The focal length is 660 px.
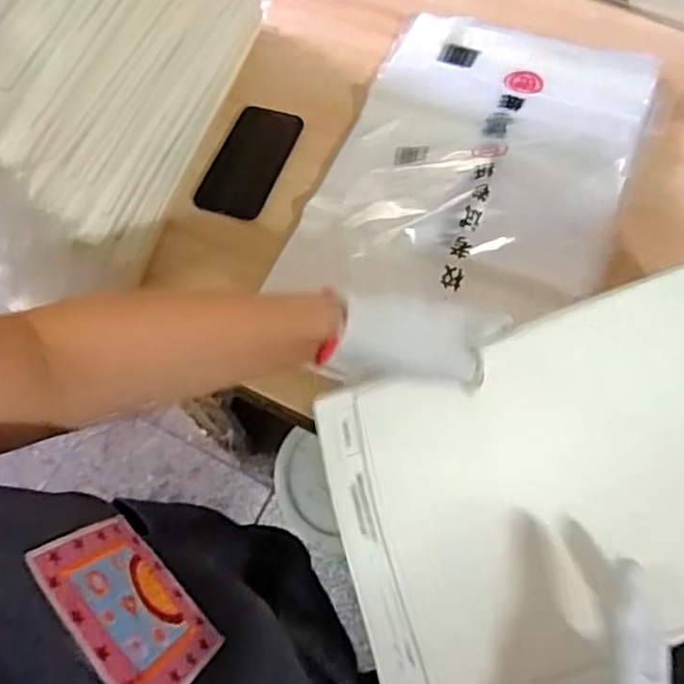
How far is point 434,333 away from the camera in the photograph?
1.415 feet

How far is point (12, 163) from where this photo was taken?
452 millimetres

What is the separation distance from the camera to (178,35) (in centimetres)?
58.6

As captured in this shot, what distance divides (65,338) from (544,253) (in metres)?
0.42

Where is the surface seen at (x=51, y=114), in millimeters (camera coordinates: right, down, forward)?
(-210, -165, 466)

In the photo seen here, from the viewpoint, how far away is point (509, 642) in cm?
48.8

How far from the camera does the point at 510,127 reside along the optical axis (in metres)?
0.68

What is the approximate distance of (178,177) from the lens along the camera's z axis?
26.55 inches

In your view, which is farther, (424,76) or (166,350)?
(424,76)

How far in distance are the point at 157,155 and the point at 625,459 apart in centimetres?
49.3

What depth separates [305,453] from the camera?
1180 mm

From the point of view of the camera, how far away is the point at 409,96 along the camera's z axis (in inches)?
29.16

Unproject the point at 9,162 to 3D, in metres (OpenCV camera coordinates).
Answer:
(-0.229, -0.124, 0.449)

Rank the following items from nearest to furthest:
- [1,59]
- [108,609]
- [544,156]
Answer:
[108,609] < [1,59] < [544,156]

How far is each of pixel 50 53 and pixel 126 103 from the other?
11.4 centimetres

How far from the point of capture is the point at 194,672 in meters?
0.30

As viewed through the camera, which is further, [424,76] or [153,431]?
[153,431]

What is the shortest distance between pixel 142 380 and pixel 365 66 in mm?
536

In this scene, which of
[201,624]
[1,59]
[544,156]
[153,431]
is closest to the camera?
[201,624]

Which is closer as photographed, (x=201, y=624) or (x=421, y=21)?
(x=201, y=624)

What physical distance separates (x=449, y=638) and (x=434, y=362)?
0.677ft

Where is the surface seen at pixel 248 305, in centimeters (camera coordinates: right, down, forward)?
(-6.1, -2.5, 42.9)

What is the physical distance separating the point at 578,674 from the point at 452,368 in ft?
0.74
